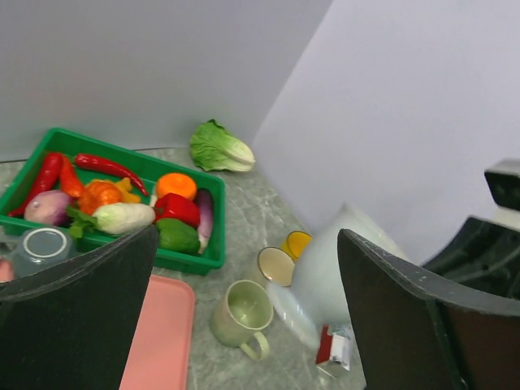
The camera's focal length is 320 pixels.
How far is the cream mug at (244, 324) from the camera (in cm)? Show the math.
True size ~ 10.7 cm
Edges: (234, 346), (262, 288)
Apparent size = sqrt((262 - 234)**2 + (346 - 288)**2) = 64 px
Distance = focal length * true size / apparent size = 320 * 10.7 / 64 = 53.5 cm
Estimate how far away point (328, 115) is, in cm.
82.3
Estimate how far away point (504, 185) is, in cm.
28.3
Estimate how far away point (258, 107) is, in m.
0.914
